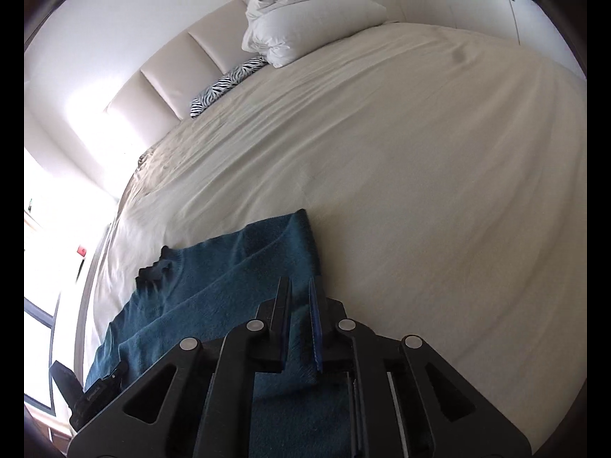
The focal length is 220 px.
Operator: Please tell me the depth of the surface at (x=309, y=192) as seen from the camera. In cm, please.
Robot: 20.0 centimetres
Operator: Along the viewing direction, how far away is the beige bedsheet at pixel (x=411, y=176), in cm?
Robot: 16.5 centimetres
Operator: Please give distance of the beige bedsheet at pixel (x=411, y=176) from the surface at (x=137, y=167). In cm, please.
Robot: 169.5 centimetres
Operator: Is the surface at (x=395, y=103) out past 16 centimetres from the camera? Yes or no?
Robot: yes
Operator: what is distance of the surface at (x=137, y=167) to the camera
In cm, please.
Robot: 119.5 centimetres
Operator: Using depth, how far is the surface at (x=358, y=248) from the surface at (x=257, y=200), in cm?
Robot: 12.3 centimetres
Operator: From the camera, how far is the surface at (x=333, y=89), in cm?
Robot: 31.6 centimetres
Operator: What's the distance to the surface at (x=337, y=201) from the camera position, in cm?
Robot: 18.6 centimetres
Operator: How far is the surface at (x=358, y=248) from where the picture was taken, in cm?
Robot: 15.8 centimetres
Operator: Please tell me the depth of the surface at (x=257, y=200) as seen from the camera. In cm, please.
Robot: 22.9 centimetres
